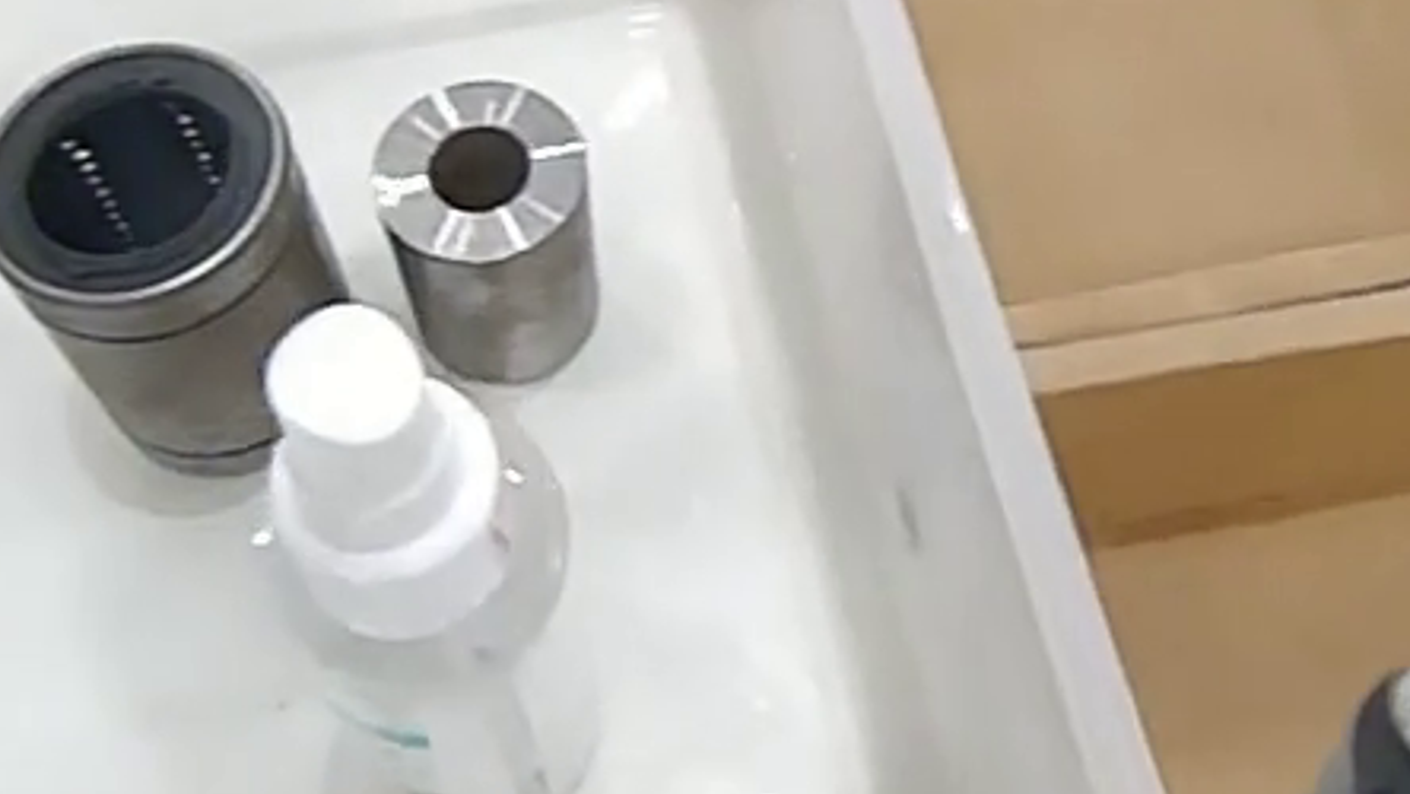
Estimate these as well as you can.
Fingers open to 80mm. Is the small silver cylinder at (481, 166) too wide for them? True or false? False.
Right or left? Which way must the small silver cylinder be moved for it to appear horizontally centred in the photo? Right.
